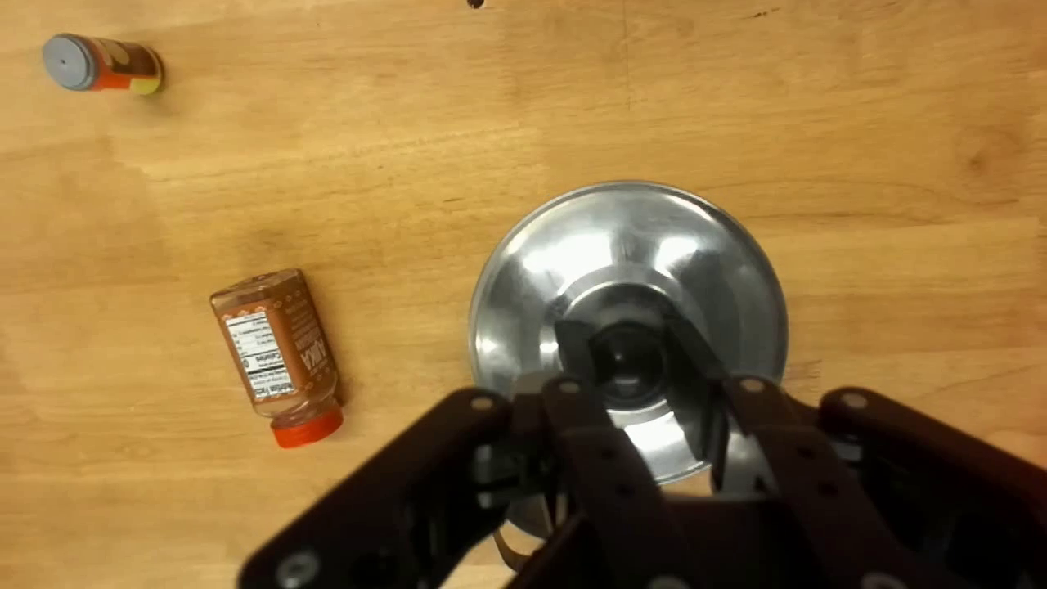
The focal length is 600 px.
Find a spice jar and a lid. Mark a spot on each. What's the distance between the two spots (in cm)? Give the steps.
Spice jar: pixel (263, 307), depth ≈ 35.3 cm
Lid: pixel (67, 54), depth ≈ 30.8 cm
Gap in the image plane ≈ 15.4 cm
Depth gap = 35.3 - 30.8 = 4.5 cm
Distance = √(gap in the image plane² + depth gap²) = √(15.4² + 4.5²) = 16.0 cm
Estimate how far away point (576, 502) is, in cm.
9.0
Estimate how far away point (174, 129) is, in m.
0.372
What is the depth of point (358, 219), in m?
0.375
